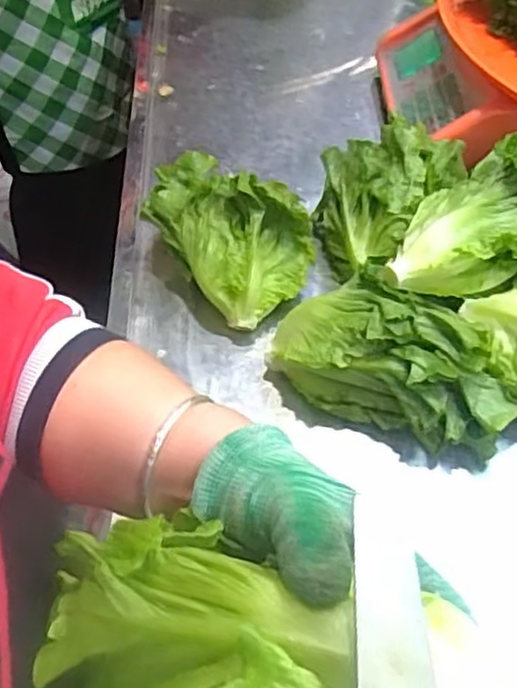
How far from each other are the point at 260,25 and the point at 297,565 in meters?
0.851

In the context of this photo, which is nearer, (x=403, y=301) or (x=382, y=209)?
(x=403, y=301)

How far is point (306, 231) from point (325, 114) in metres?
0.258

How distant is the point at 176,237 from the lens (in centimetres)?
58.2

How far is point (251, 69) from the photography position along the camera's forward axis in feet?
2.746

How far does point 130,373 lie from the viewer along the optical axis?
360 mm

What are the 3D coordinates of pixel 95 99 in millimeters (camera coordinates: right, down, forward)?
(-270, -403, 1079)

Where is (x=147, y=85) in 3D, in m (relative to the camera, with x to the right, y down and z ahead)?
(-0.133, -0.309, 0.781)

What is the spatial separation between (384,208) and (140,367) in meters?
0.286

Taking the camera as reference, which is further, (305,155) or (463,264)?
(305,155)

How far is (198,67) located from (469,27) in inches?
13.72

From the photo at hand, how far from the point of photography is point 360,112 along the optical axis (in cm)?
77.3

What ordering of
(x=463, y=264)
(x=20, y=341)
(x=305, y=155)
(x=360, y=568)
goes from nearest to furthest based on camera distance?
(x=360, y=568) → (x=20, y=341) → (x=463, y=264) → (x=305, y=155)

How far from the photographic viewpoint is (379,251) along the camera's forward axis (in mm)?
565

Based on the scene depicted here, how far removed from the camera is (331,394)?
527mm

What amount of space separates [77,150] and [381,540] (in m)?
1.022

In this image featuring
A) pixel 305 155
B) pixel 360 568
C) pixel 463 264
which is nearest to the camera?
pixel 360 568

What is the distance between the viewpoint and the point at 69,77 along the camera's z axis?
1.025 metres

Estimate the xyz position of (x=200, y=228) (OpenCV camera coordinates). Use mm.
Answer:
(-50, -100, 575)

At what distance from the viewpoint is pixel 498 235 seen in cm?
50.9

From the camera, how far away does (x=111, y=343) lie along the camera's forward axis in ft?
1.227

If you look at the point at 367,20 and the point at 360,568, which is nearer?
the point at 360,568

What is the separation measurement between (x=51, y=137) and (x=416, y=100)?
61.8cm
